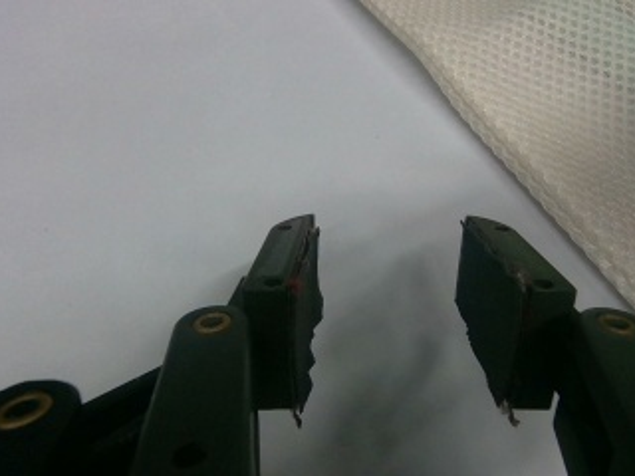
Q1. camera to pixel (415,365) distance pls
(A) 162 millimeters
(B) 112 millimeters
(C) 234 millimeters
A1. B

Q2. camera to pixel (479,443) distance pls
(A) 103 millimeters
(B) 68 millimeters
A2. A

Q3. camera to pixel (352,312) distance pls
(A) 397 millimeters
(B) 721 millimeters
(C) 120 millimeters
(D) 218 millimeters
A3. C

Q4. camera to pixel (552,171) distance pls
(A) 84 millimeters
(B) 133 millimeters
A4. B

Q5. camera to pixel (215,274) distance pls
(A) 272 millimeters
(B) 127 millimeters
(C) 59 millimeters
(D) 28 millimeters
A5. B

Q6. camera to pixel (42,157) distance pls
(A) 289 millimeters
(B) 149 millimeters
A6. B

